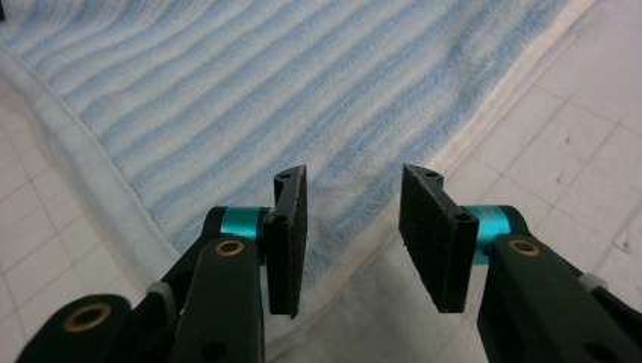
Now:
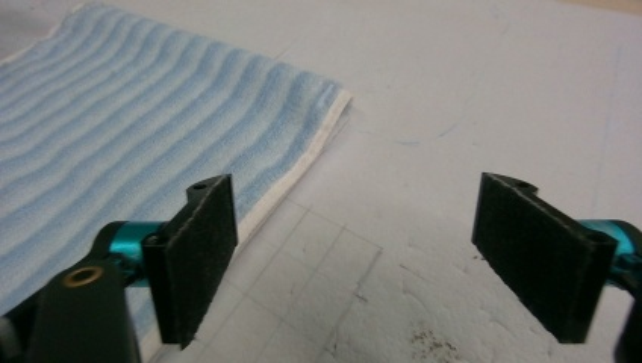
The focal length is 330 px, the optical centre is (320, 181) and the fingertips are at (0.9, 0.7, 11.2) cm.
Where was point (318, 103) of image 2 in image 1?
out of view
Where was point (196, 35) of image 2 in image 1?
out of view
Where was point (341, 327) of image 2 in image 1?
[632, 225]
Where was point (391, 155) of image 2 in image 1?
out of view
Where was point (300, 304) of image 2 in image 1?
[573, 194]
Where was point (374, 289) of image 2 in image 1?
out of view
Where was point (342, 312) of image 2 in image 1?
[632, 209]
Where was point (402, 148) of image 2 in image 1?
out of view
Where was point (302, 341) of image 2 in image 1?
[582, 230]
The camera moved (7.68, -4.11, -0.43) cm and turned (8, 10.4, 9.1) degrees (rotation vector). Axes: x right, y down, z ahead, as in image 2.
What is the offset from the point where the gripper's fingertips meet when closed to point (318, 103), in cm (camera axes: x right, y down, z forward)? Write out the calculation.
Match in image 1: out of view, so can't triangulate
Estimated depth ≈ 20.0 cm
Right of the camera = (x - centre x) · depth / focal length = (318 - 320) · 20.0 / 330 = -0.1 cm
Down from the camera = (y - centre y) · depth / focal length = (103 - 181) · 20.0 / 330 = -4.7 cm
Offset = (right, down, depth) - fingertips = (-0.1, -4.7, 20.0) - (0.9, 0.7, 11.2) = (-1.0, -5.4, 8.8) cm
Is that point where the fingertips would close? no
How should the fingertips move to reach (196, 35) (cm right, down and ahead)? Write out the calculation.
Match in image 1: out of view, so can't triangulate
Estimated depth ≈ 24.1 cm
Right of the camera = (x - centre x) · depth / focal length = (196 - 320) · 24.1 / 330 = -9.1 cm
Down from the camera = (y - centre y) · depth / focal length = (35 - 181) · 24.1 / 330 = -10.7 cm
Offset = (right, down, depth) - fingertips = (-9.1, -10.7, 24.1) - (0.9, 0.7, 11.2) = (-10.0, -11.4, 12.9) cm
Is that point where the fingertips would close? no
